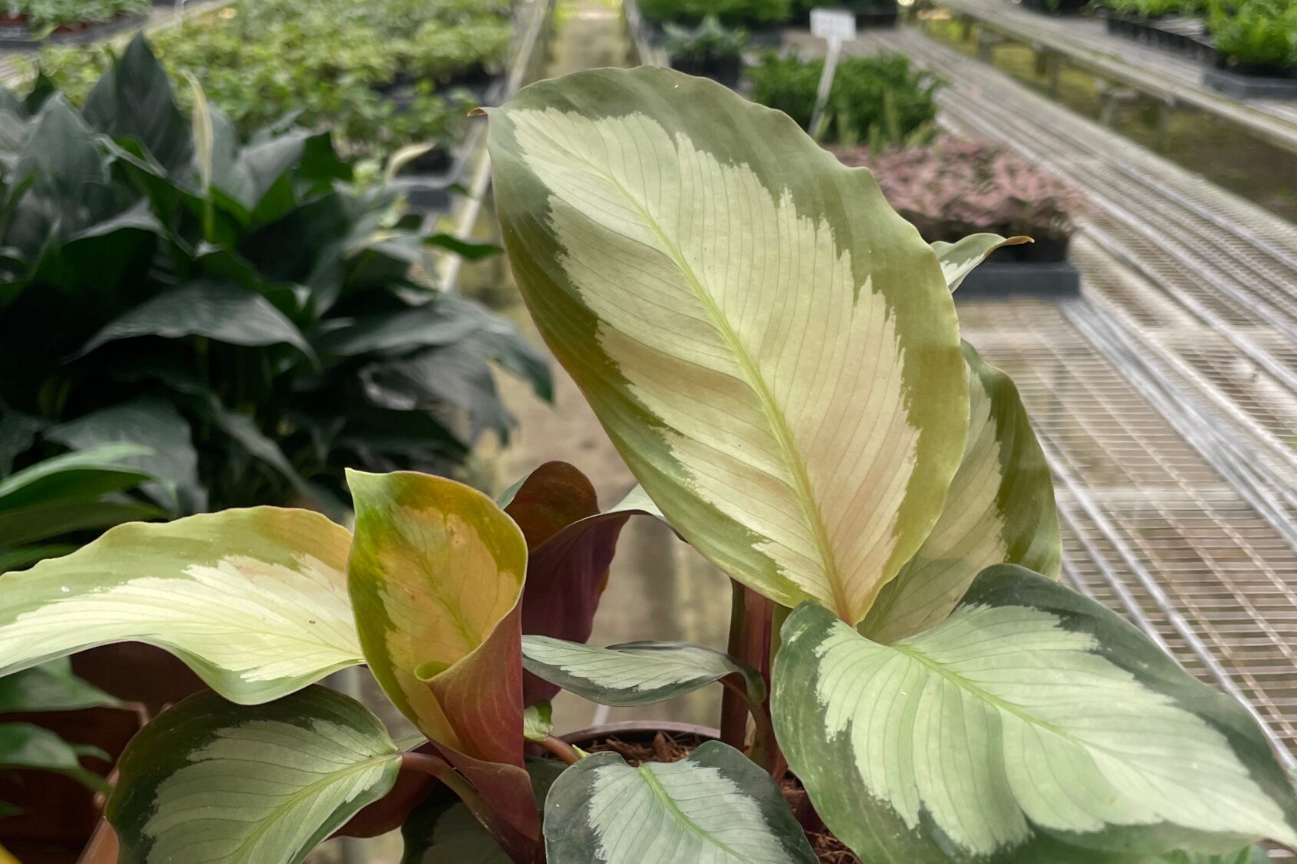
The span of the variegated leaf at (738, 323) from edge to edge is 9.3 cm.
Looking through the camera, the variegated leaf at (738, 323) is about 46.6 cm away.
